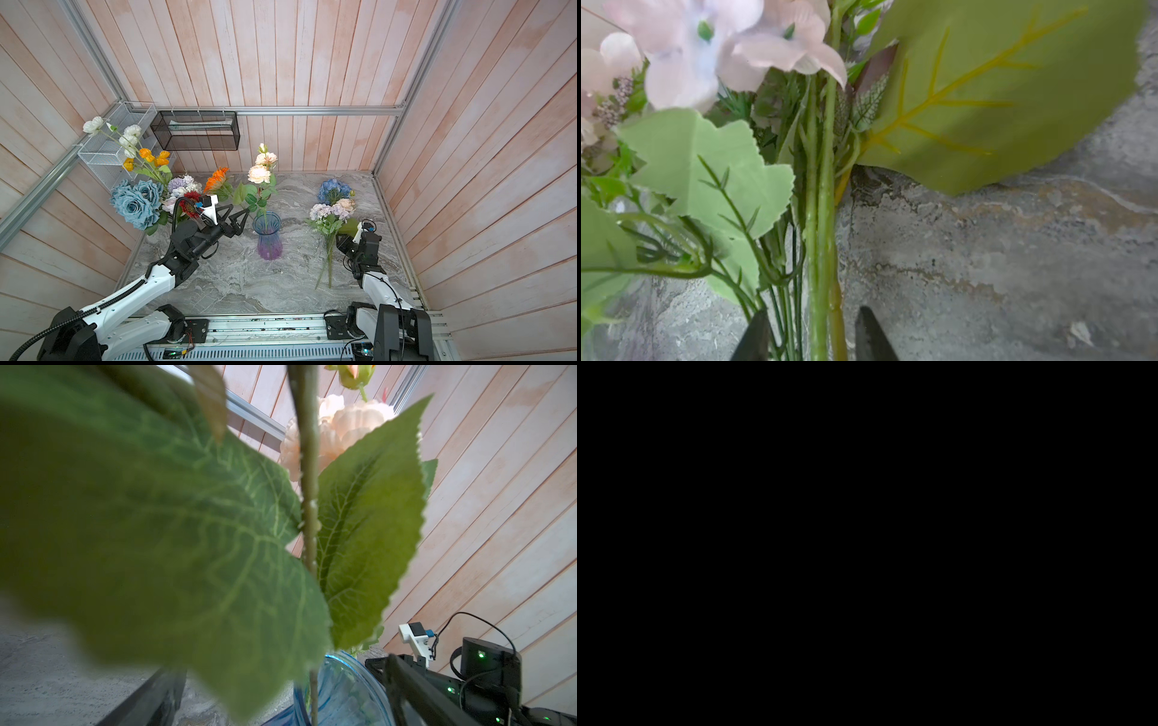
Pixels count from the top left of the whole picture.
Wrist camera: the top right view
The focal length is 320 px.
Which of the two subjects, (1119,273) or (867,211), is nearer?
(1119,273)

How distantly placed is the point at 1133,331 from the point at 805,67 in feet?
0.43

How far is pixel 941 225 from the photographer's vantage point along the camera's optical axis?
158mm

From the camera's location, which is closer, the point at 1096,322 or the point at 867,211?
the point at 1096,322

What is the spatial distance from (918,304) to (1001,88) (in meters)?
0.10

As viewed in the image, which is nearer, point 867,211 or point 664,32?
point 664,32

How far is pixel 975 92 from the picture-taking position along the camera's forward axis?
13.2cm

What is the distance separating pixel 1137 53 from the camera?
0.13 m

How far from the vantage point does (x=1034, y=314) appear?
136 millimetres

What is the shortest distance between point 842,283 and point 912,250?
44 millimetres

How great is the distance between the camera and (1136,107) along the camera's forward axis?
13.0cm

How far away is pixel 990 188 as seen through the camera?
0.15m

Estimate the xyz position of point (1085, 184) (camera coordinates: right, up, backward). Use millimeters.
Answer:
(77, 0, -134)

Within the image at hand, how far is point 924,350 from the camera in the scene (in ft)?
0.50

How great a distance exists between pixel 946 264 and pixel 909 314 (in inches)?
1.10

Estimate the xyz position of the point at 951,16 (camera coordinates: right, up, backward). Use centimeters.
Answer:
(3.1, 6.1, -12.6)

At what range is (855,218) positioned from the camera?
0.18 m
